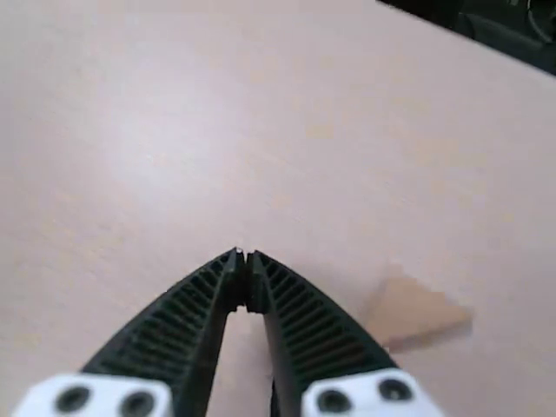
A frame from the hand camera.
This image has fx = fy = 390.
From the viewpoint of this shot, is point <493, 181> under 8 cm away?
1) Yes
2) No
2) No
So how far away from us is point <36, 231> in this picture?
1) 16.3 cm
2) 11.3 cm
1) 16.3 cm
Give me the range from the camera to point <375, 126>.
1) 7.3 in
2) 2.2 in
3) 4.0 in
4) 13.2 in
1) 7.3 in
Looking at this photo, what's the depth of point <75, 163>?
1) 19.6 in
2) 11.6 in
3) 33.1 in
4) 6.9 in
4) 6.9 in
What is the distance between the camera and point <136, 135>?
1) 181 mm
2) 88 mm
1) 181 mm
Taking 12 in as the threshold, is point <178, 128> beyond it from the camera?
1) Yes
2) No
2) No
